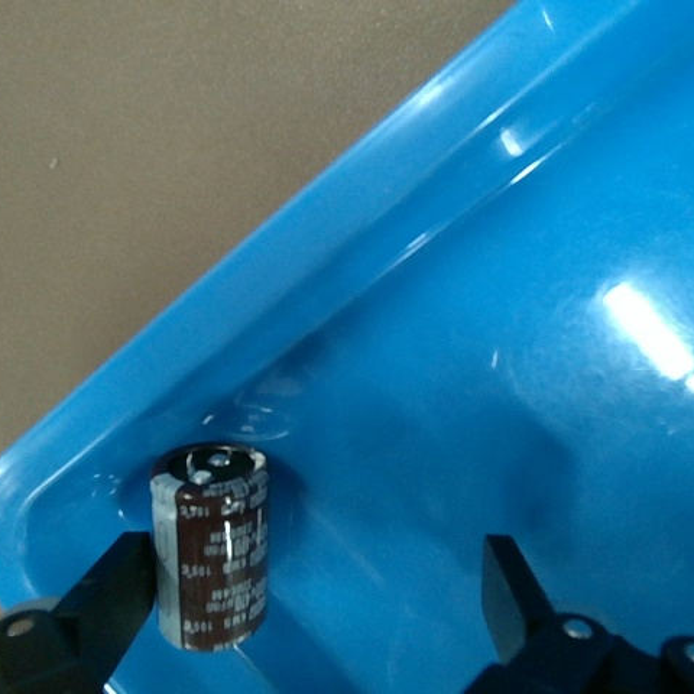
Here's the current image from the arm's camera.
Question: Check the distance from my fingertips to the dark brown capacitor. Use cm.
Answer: 3.8 cm.

